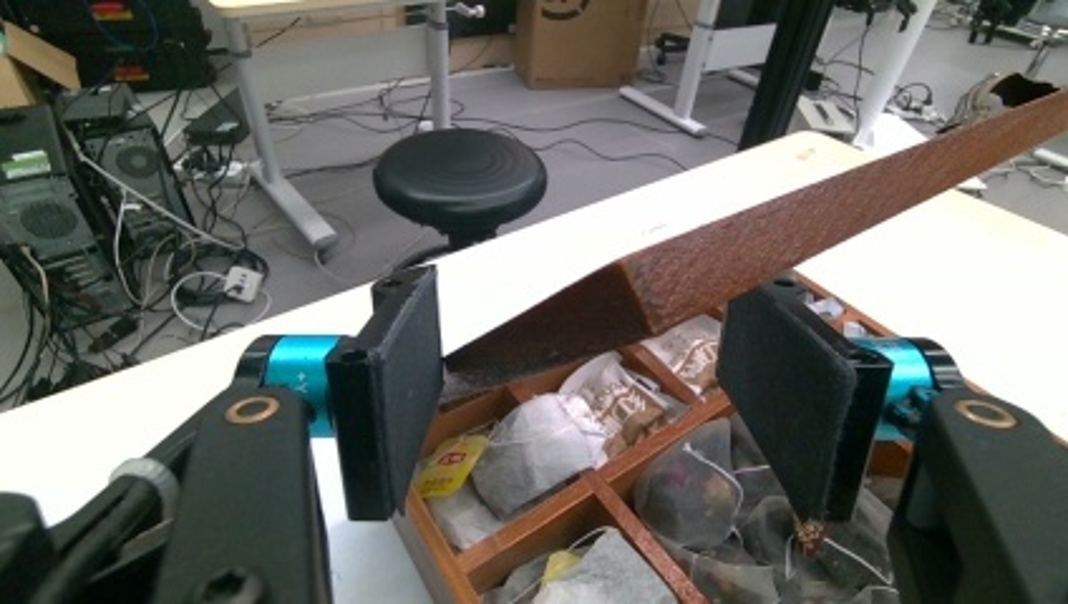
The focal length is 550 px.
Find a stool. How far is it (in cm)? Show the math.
Location: (462, 179)
Edges: (389, 208), (537, 157)
Size in the image = √((537 − 389)² + (208 − 157)²) = 157 px
Physical size ≈ 29.3 cm
Distance from the camera = focal length × physical size / size in the image = 550 × 29.3 / 157 = 102.6 cm
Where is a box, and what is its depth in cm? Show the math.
Location: (575, 33)
Edges: (515, 44), (638, 44)
Size in the image = 638 − 515 = 123 px
Physical size ≈ 56.8 cm
Distance from the camera = focal length × physical size / size in the image = 550 × 56.8 / 123 = 254.0 cm
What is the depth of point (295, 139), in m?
2.01
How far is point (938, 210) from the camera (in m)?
0.51
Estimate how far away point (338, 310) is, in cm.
37.5
